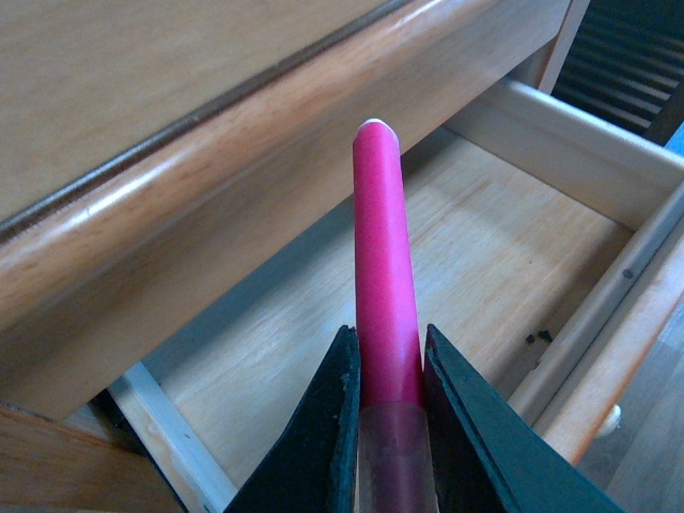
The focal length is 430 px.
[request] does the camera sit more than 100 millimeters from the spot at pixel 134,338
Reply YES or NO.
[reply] YES
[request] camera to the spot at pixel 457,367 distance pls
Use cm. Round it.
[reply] Depth: 8 centimeters.
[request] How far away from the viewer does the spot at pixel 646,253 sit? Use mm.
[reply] That's 242 millimeters.
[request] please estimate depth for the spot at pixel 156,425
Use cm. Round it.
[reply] 20 centimeters from the camera.
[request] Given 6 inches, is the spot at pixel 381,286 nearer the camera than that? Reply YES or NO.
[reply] YES
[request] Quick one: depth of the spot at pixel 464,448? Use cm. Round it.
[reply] It's roughly 7 centimeters from the lens.
